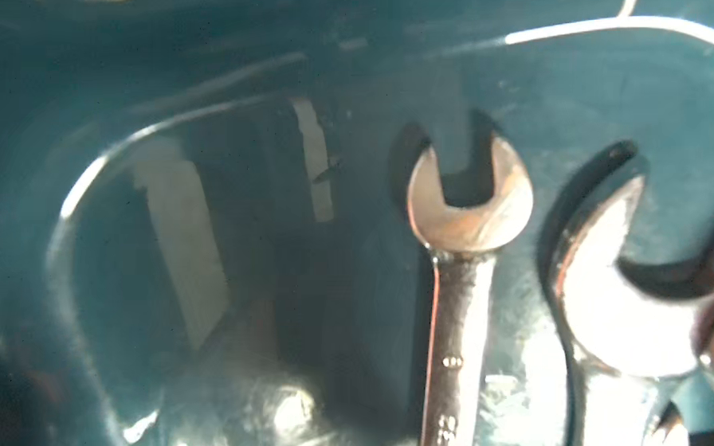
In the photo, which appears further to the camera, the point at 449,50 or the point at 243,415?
the point at 243,415

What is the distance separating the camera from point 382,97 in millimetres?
84

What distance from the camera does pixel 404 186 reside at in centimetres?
8.8

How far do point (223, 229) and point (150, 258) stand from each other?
13mm

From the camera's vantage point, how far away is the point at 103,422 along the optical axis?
99 mm

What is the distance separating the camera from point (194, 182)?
0.300ft

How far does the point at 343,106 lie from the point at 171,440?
6.7 centimetres

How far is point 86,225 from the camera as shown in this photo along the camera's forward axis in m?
0.09

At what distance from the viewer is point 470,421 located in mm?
96

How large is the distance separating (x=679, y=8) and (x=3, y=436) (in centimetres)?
11.3

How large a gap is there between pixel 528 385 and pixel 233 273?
0.06 metres

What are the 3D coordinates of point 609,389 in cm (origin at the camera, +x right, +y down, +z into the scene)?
(4.6, 2.8, 9.0)

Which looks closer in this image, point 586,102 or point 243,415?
point 586,102

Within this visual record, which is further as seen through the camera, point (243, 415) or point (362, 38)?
point (243, 415)

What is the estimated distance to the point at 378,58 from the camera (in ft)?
0.27

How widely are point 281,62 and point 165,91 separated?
1.8 cm

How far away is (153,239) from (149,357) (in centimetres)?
2.1

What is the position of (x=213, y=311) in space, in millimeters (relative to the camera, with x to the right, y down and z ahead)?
(-24, 15, 97)

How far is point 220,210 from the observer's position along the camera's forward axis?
0.303 ft

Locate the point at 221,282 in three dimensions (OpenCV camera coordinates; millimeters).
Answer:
(-23, 10, 96)

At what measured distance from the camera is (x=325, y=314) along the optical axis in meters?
0.10
